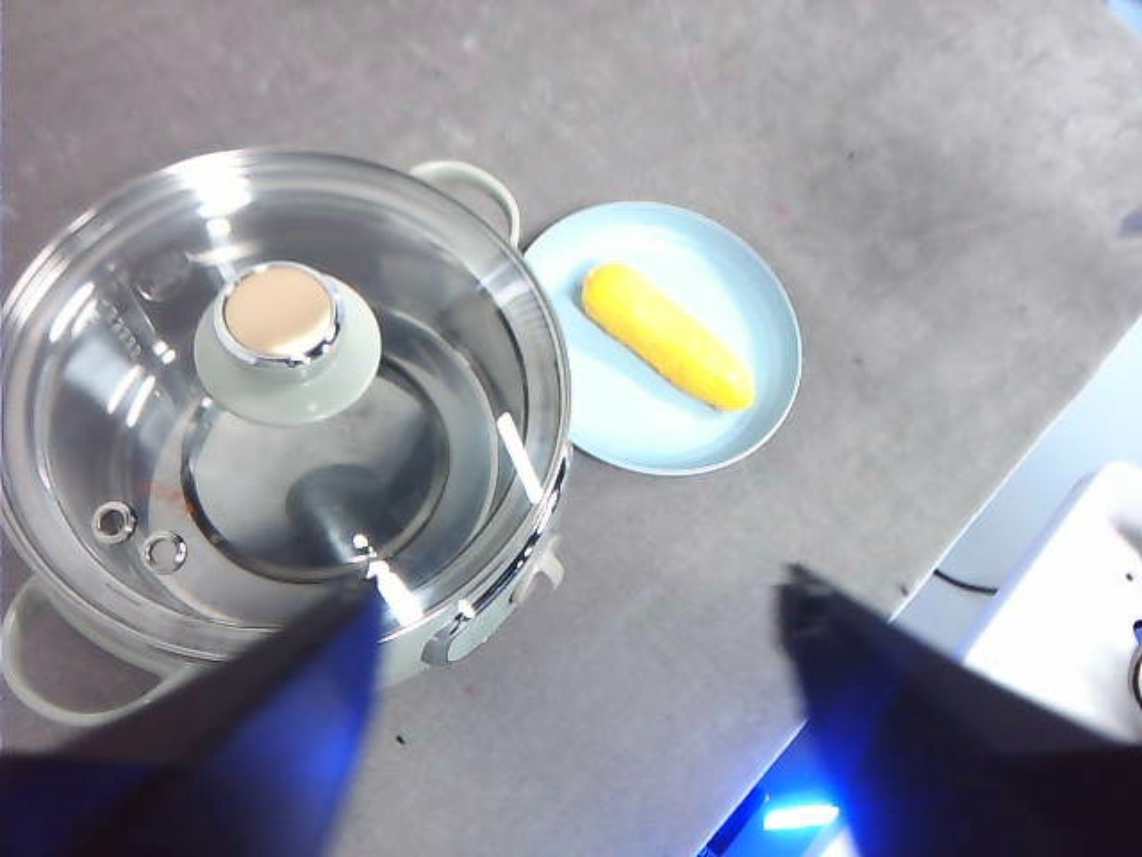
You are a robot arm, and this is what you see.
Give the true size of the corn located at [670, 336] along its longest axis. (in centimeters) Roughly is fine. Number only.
13

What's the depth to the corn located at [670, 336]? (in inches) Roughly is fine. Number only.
20

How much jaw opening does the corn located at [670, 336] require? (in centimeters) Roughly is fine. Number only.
4

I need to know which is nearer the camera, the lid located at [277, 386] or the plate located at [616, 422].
lid

